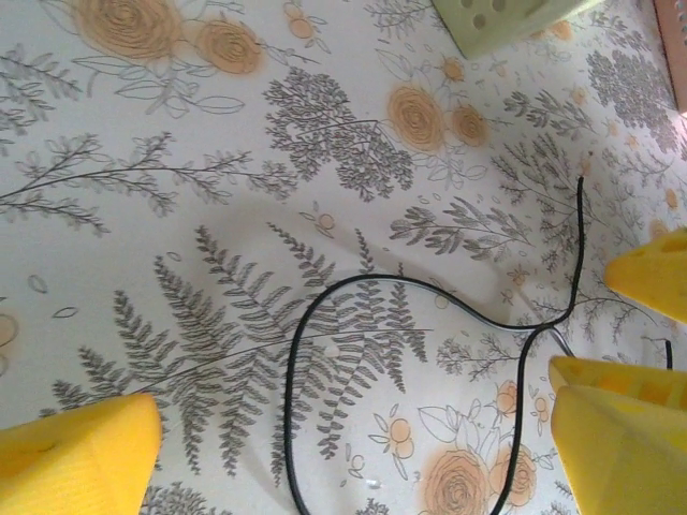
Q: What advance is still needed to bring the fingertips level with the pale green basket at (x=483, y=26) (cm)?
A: 21.7 cm along the approach axis.
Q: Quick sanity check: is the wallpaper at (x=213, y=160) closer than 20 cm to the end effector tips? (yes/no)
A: yes
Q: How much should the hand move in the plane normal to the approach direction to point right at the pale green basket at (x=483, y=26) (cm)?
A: It's 8.0 cm to the right and 8.9 cm up.
